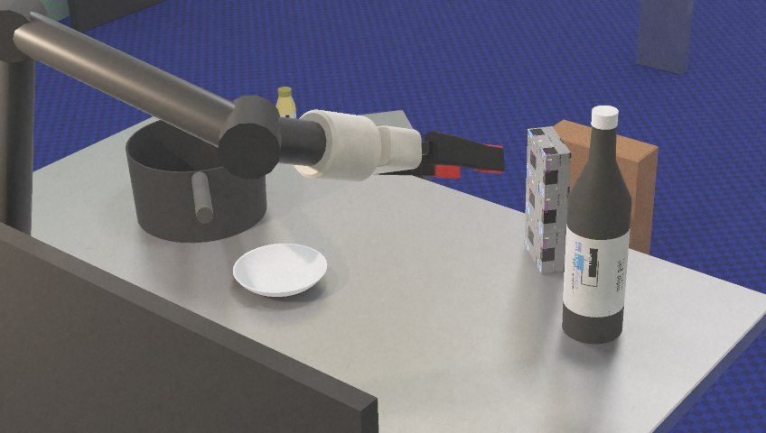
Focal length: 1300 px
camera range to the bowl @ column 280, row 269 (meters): 1.78
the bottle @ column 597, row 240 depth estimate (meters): 1.54
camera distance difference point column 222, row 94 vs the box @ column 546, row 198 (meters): 2.61
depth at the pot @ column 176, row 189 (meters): 1.82
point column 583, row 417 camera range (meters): 1.49
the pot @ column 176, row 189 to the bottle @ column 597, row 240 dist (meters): 0.61
